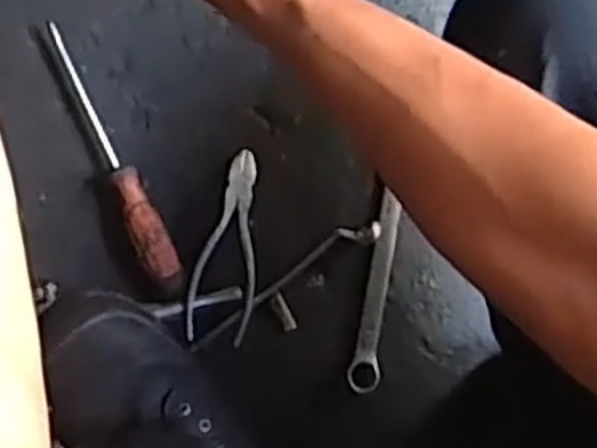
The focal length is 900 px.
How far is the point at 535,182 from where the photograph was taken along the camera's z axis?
14.43 inches

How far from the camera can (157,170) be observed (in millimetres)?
725

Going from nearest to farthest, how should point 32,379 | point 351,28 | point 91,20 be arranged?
1. point 32,379
2. point 351,28
3. point 91,20

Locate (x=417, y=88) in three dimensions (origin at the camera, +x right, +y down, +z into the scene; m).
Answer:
(0.054, -0.061, 0.408)

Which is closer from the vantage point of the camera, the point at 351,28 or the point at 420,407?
the point at 351,28

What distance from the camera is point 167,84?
2.378 ft

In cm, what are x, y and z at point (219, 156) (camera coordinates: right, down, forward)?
(-6.4, -5.4, 73.1)

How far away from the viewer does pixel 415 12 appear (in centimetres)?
73.6

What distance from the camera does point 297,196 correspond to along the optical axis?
73.2 cm

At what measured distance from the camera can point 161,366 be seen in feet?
2.208

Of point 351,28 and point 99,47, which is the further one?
point 99,47

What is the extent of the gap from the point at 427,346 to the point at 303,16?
1.317ft

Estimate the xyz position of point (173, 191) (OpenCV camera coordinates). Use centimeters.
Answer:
(-10.0, -2.6, 72.6)

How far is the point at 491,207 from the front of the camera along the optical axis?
1.246ft

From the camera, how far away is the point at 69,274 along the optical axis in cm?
73.0

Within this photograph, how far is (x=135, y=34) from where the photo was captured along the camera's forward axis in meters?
0.717

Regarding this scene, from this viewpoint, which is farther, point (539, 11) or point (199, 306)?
point (199, 306)

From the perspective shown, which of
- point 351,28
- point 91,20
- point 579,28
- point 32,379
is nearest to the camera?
point 32,379

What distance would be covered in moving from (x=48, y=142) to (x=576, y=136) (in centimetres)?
47.5

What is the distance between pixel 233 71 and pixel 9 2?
181 millimetres

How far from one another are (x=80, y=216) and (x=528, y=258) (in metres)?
0.450

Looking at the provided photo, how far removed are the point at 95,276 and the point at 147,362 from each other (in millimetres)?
102

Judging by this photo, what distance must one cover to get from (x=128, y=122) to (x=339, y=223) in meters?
0.188
